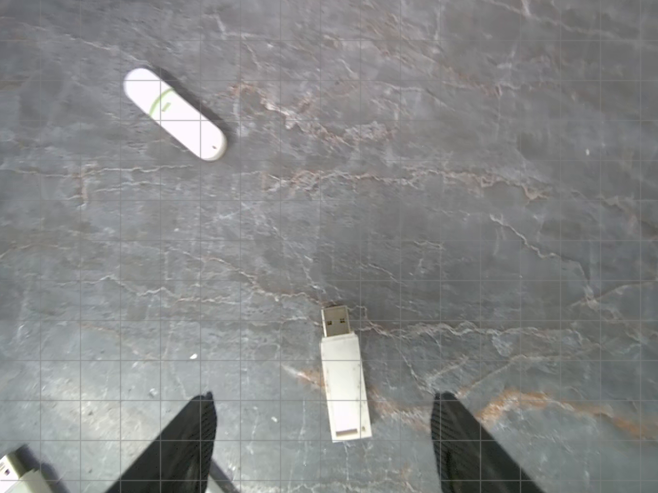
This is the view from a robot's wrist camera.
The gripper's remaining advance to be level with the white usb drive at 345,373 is 4.1 cm.
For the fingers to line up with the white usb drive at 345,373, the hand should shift 0.8 cm right.
